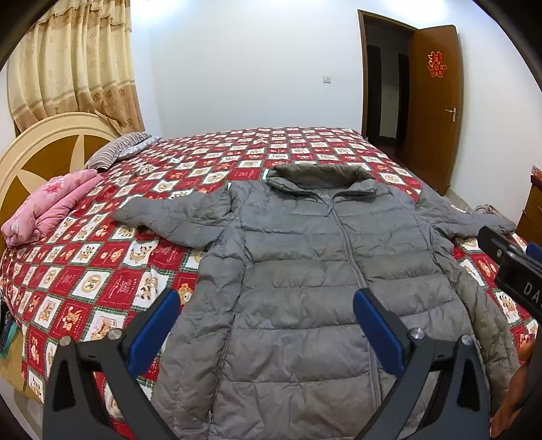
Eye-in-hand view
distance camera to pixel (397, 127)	318.5 centimeters
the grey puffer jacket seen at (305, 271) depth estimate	27.7 centimeters
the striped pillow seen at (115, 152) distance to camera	109.3 centimeters
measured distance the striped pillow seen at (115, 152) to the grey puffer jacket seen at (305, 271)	148.8 centimeters
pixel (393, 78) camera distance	259.3 centimeters
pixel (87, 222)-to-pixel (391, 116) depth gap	260.6 centimeters
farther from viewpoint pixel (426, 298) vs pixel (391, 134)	Pixel (391, 134)
